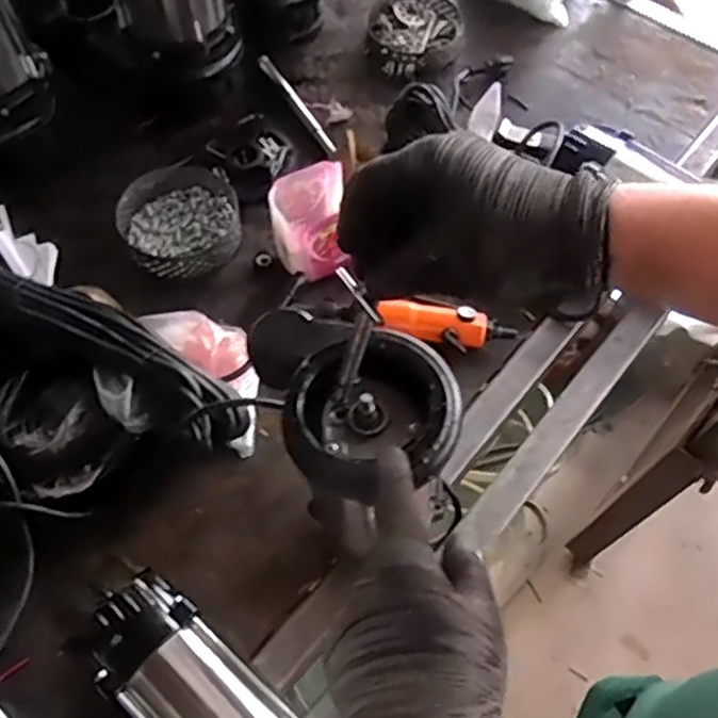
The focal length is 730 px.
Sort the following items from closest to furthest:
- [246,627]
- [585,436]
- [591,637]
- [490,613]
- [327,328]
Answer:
[490,613]
[327,328]
[246,627]
[591,637]
[585,436]

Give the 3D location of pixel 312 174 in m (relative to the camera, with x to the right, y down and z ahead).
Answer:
(-0.050, -0.201, 0.791)

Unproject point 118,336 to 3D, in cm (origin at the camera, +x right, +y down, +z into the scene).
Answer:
(-22.5, -2.1, 68.2)

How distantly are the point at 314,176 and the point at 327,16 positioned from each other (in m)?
0.39

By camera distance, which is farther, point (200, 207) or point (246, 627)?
point (200, 207)

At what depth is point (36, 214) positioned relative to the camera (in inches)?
34.42

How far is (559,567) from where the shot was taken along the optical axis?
4.713 feet

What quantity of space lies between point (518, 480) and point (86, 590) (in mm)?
410

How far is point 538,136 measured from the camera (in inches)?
35.88

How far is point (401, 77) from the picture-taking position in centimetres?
98.7

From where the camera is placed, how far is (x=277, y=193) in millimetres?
791

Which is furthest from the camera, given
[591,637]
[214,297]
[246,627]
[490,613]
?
[591,637]

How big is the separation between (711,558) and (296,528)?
1.08 meters

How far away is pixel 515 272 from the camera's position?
356 mm

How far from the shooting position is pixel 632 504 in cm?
104.6

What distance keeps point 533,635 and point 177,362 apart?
1.00m

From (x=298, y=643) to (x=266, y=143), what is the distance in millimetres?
596

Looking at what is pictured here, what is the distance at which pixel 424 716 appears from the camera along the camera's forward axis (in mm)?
348

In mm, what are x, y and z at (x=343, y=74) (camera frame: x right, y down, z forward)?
(-21, -393, 1003)

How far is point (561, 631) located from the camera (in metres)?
1.40

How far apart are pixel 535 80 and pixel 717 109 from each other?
246mm

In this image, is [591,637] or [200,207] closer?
[200,207]

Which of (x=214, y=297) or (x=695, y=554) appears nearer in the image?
(x=214, y=297)
